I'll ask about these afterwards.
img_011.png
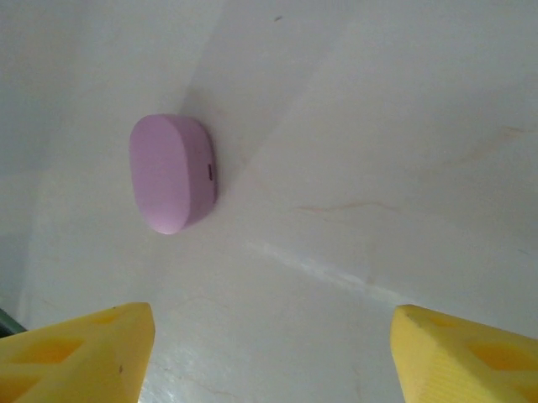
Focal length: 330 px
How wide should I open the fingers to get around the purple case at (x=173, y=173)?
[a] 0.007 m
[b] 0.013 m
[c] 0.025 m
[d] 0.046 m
d
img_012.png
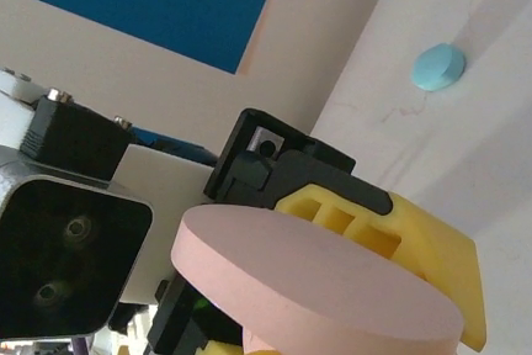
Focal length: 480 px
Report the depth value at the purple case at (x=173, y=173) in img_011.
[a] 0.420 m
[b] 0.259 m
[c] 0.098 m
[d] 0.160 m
d
